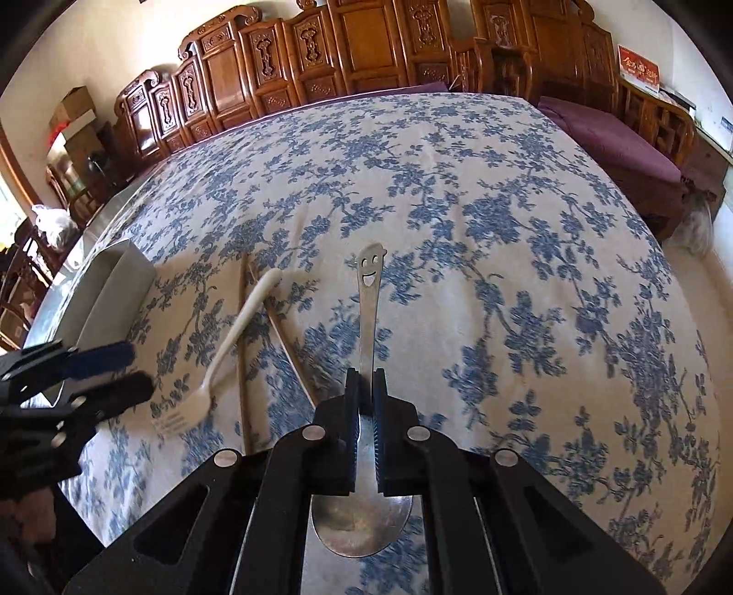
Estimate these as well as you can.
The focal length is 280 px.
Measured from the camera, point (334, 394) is 16 cm away.
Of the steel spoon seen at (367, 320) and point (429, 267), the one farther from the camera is point (429, 267).
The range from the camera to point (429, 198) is 24 cm.
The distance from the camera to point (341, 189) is 27 cm.
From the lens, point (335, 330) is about 18 cm away.
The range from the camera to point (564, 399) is 12 cm.
